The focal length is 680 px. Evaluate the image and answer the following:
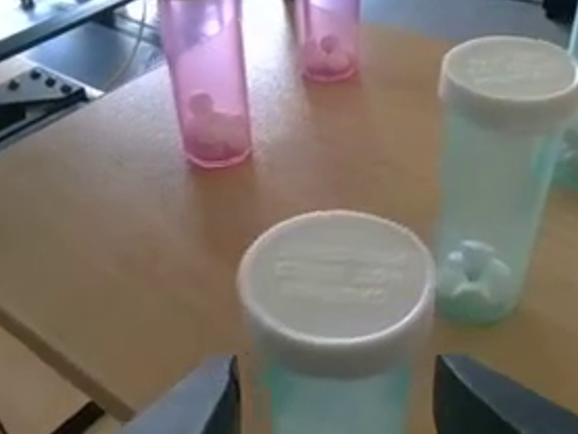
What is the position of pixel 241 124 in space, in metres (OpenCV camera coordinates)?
(-0.015, -0.029, 0.216)

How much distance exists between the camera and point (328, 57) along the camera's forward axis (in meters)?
0.256

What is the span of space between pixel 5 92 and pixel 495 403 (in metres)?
0.521

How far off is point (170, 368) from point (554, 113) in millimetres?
99

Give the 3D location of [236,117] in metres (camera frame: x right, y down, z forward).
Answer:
(-0.016, -0.030, 0.213)

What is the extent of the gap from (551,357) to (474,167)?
0.166 ft

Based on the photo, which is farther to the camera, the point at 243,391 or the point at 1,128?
the point at 1,128

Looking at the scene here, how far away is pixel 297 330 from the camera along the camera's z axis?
93 millimetres

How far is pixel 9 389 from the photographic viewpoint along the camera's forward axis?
335 millimetres

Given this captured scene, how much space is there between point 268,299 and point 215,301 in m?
0.079

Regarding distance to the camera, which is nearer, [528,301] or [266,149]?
[528,301]

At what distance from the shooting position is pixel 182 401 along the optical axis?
83mm

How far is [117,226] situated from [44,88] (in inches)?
14.60

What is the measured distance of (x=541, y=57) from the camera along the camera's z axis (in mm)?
136

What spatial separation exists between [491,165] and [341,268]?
0.053 m

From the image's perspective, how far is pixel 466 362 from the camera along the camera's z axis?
0.100m

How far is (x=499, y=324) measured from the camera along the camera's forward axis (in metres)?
0.163

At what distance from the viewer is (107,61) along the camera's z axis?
2513 millimetres

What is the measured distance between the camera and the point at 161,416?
0.079 m

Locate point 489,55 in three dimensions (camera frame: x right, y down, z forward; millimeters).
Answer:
(40, -32, 136)

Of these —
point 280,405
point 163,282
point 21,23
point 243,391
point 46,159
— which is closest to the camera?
point 280,405

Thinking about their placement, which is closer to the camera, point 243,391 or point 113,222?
point 243,391

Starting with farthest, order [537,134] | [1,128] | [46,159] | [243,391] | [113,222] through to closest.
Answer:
[1,128]
[46,159]
[113,222]
[243,391]
[537,134]
